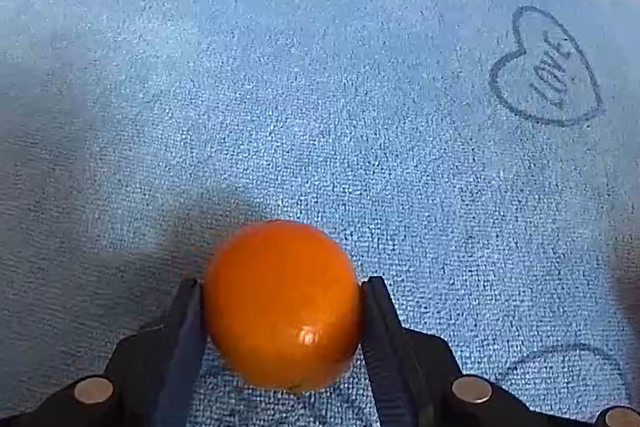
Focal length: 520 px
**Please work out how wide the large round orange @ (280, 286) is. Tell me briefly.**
The real width of the large round orange @ (280, 286) is roughly 0.03 m.

